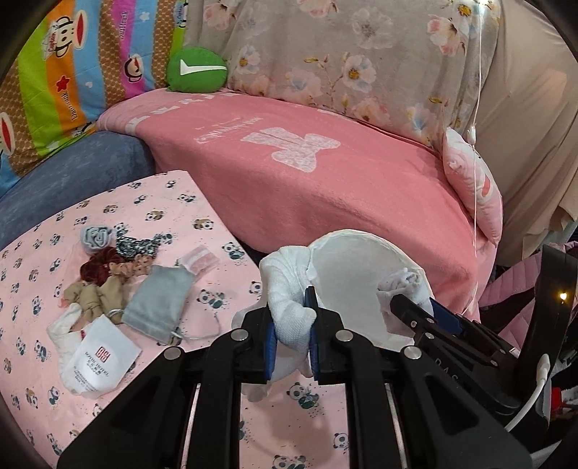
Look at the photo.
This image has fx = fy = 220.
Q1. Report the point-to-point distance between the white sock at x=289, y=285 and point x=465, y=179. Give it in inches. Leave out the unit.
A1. 27.3

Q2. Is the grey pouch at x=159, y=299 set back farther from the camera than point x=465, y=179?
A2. No.

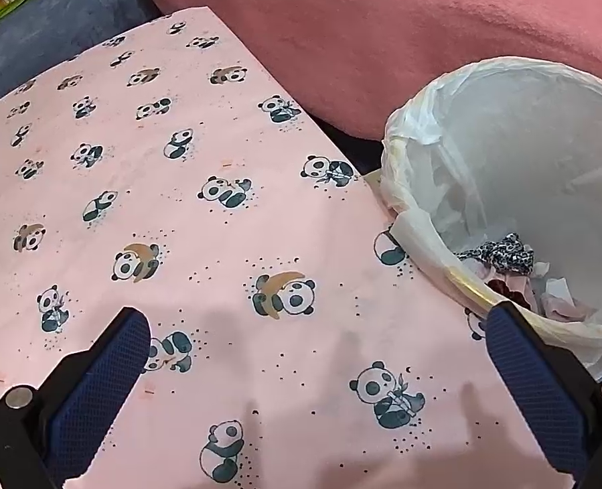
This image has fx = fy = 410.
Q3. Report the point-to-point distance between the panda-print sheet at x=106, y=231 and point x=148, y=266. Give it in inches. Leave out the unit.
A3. 2.0

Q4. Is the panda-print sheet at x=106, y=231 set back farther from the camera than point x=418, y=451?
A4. Yes.

